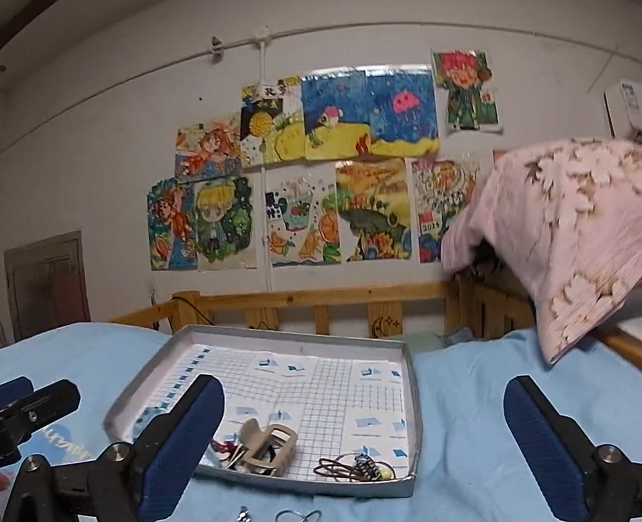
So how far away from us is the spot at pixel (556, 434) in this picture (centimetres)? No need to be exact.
~6 centimetres
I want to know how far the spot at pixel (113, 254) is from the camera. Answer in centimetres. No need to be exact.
~142 centimetres
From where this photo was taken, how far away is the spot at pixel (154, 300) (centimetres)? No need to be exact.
~140 centimetres
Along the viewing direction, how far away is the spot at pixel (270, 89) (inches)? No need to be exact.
~50 inches
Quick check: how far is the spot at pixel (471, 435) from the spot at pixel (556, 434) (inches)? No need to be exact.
~11 inches
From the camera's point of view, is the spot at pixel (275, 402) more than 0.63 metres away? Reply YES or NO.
NO
